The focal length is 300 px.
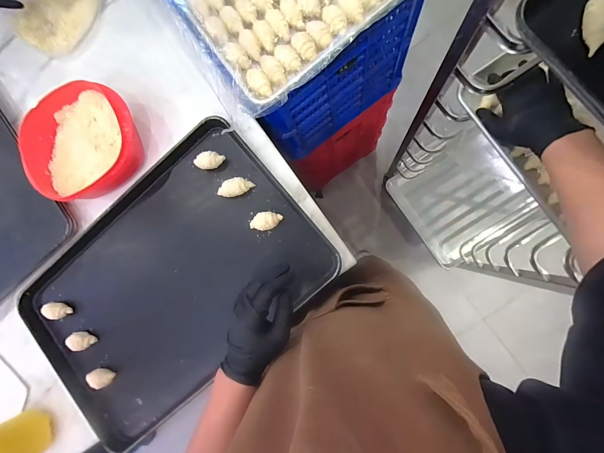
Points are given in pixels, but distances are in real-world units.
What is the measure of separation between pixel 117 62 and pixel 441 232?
1135 millimetres

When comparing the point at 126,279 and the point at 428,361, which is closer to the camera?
the point at 428,361

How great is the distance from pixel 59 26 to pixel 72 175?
348 millimetres

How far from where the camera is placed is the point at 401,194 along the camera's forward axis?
120.2 centimetres

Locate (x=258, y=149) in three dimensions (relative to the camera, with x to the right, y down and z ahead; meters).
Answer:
(-0.089, -0.156, 0.605)

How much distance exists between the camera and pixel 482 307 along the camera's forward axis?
53.92 inches

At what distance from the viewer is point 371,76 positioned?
723mm

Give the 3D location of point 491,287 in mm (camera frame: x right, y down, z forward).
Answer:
(842, 271, 1332)

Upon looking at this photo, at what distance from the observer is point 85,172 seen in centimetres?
60.7

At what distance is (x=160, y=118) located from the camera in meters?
0.64

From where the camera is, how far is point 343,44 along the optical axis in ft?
1.59

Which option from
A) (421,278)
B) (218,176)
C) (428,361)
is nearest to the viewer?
(428,361)

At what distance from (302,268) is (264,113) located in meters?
0.29

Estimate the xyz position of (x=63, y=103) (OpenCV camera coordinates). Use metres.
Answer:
(-0.486, -0.251, 0.611)

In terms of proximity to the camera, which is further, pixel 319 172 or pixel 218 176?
pixel 319 172

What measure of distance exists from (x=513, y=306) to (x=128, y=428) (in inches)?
56.39

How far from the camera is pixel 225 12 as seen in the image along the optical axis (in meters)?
0.55

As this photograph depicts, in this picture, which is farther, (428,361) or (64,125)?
(64,125)

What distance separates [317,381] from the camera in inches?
10.46

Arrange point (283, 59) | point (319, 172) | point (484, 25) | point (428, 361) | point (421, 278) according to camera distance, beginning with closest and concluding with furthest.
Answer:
point (428, 361), point (484, 25), point (283, 59), point (319, 172), point (421, 278)

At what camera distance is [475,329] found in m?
1.39

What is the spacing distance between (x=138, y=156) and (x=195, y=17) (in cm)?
28.9

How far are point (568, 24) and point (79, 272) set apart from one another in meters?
0.93
